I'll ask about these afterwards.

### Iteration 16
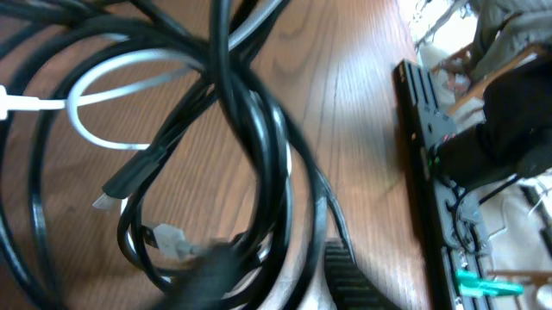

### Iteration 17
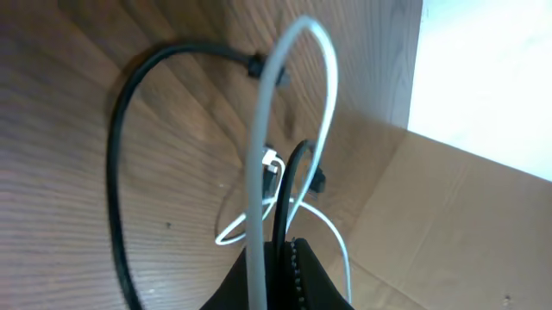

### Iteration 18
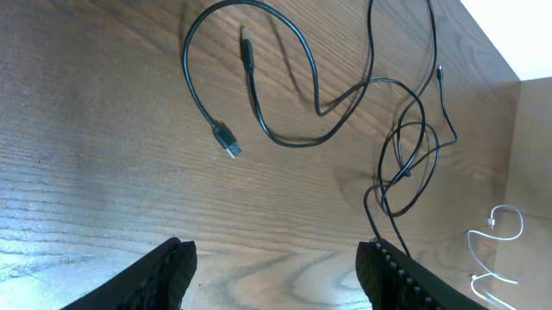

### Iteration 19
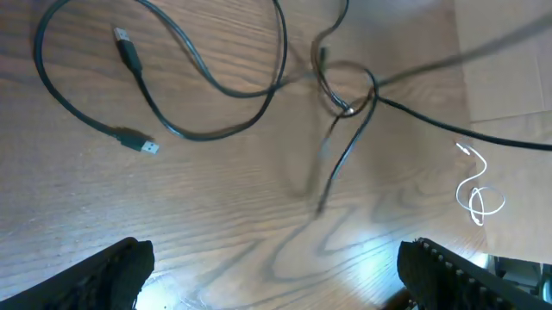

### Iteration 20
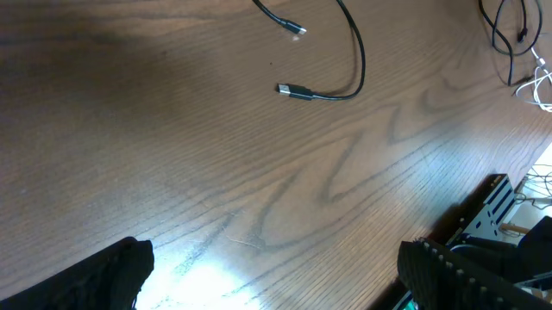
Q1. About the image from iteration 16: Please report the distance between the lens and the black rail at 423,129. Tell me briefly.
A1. Roughly 36.6 cm.

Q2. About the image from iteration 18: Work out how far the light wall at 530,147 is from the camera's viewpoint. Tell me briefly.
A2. Approximately 82.0 cm.

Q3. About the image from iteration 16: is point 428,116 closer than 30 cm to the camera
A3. No

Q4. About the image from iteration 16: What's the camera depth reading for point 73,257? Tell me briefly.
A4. About 18.4 cm from the camera.

